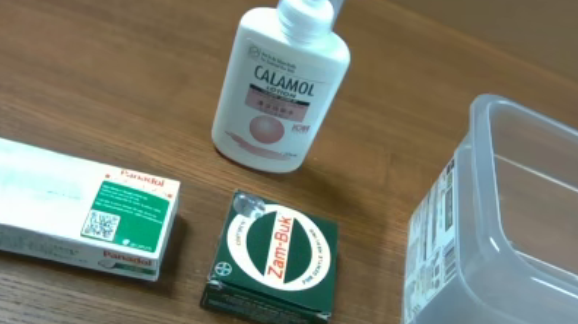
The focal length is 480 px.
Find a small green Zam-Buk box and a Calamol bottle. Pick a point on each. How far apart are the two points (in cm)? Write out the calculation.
Small green Zam-Buk box: at (270, 276), depth ≈ 23.0 cm
Calamol bottle: at (291, 57), depth ≈ 24.4 cm
Difference in the image plane ≈ 11.1 cm
Depth difference = 24.4 − 23.0 = 1.4 cm
Total distance = √(difference in the image plane² + depth difference²) = √(11.1² + 1.4²) = 11.2 cm
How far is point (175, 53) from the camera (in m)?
0.362
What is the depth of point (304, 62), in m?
0.246
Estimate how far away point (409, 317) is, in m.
0.254
